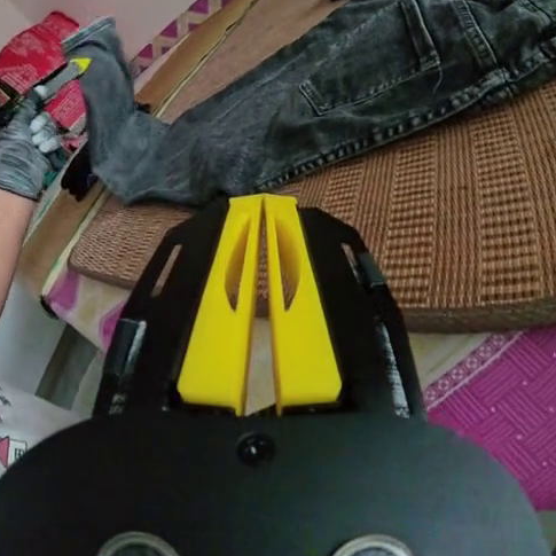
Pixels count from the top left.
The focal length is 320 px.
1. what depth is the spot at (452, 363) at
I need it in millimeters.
185 millimeters
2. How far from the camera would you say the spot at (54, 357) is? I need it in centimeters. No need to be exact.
272 centimeters
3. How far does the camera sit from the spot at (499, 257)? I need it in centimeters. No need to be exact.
18 centimeters
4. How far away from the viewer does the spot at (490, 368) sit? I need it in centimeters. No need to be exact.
17 centimeters
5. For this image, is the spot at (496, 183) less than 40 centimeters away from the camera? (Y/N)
Y
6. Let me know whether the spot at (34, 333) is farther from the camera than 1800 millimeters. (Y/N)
Y
